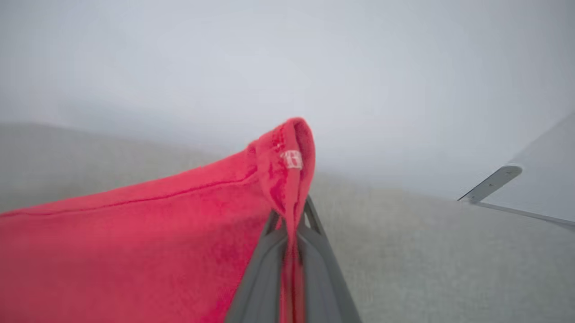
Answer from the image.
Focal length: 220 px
what is distance of point (474, 134) to the camera
[centimetres]
31.1 cm

I'd like the distance from the camera to point (40, 182). [centimetres]
34.5 cm

Calculate the distance from point (474, 134) to point (468, 83). [centimetres]
9.2 cm

How far apart, point to point, are point (382, 41) and point (62, 160) (centimetres)?
53.3 cm

